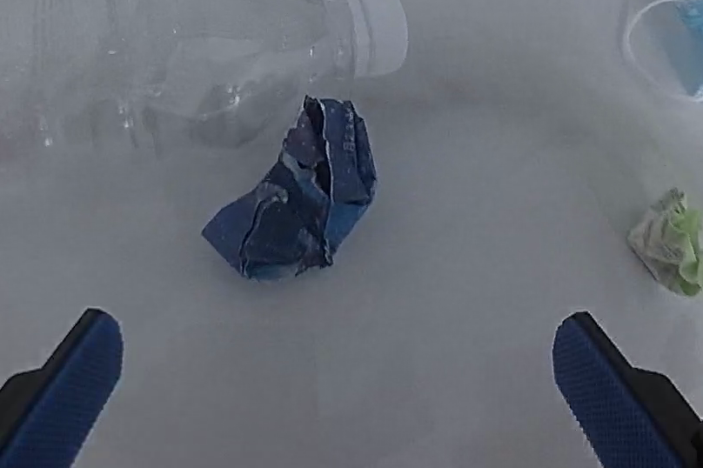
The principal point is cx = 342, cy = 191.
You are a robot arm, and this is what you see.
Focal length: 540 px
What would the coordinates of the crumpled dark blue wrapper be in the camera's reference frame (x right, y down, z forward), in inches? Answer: (-0.4, 0.3, 6.2)
